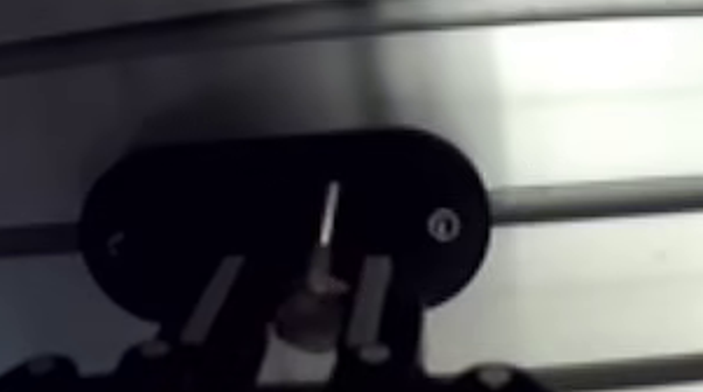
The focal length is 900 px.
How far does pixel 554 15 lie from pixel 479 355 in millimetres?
90

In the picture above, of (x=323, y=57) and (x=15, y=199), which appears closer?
(x=323, y=57)

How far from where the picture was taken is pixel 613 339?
0.225m

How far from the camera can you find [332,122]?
0.712 feet

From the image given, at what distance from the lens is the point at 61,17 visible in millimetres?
217

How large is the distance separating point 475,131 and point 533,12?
32 mm

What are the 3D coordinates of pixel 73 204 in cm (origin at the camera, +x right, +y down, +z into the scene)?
(-7.4, 0.2, 23.2)

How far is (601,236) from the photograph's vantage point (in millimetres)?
219

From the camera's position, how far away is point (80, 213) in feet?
0.762

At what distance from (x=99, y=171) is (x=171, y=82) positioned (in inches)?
1.24

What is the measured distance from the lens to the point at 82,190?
0.755 ft

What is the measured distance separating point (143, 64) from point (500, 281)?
0.105m

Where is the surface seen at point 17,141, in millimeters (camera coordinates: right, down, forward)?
(-90, -15, 229)

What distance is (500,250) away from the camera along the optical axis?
0.729 feet

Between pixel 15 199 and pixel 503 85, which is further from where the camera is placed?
pixel 15 199

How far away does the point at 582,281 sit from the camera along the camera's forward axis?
0.222m

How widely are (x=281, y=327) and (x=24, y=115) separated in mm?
100

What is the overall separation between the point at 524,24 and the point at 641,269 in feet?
0.228

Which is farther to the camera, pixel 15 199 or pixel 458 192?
pixel 15 199

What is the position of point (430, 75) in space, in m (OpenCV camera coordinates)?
(0.019, -0.029, 0.211)

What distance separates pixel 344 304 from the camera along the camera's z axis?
0.526 feet
